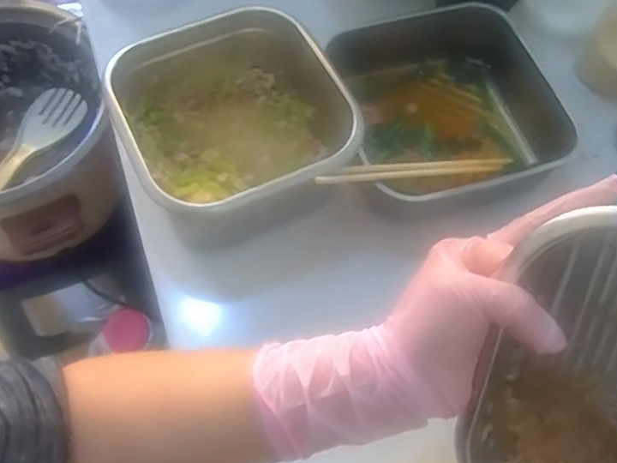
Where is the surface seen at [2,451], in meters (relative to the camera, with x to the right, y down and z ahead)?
(-0.134, 0.096, 0.256)

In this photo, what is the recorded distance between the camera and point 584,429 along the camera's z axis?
0.381 m

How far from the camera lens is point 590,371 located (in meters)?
0.382

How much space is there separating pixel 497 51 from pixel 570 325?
13.75 inches

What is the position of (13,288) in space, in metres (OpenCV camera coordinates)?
(-0.481, 0.092, 0.941)

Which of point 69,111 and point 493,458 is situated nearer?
point 493,458

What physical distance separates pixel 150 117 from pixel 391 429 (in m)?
0.377

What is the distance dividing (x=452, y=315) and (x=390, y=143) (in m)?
0.324

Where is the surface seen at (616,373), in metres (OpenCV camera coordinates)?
(0.179, 0.082, 0.371)

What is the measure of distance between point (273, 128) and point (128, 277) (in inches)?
20.28

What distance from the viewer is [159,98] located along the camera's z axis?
0.557 metres

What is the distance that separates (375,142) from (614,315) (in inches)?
10.93

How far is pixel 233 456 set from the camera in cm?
33.2

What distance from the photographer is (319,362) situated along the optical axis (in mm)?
306

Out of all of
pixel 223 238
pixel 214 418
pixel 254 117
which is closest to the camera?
pixel 214 418

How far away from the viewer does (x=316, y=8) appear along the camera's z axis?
711mm

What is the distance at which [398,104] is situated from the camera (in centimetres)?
61.1

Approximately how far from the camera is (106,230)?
942mm

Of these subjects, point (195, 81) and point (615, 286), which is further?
point (195, 81)

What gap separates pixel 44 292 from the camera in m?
0.962

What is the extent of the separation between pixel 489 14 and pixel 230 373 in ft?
1.489

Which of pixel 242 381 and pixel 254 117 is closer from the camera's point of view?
pixel 242 381

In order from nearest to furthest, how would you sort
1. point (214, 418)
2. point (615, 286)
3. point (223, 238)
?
point (214, 418), point (615, 286), point (223, 238)
